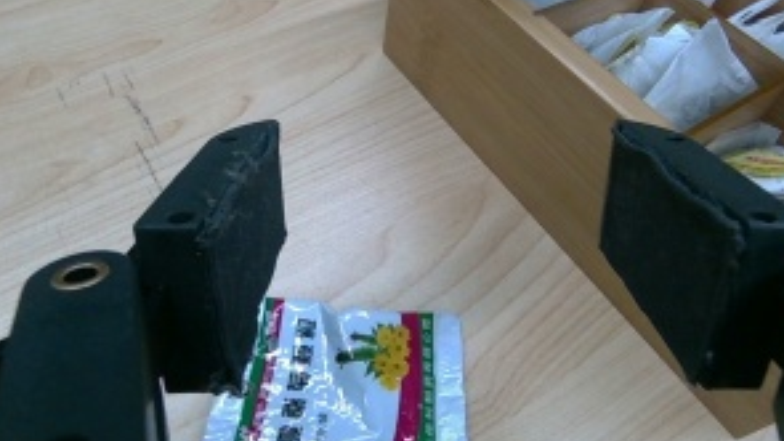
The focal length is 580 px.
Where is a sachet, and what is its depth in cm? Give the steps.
Pixel: (336, 399)
Edge pixels: (219, 397), (463, 397)
Span in the image = 463 - 219 = 244 px
Physical span ≈ 7.9 cm
Depth = focal length · physical span / span in the image = 580 · 7.9 / 244 = 18.8 cm
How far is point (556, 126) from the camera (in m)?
0.213
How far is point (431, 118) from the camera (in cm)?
27.8
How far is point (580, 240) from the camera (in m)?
0.227
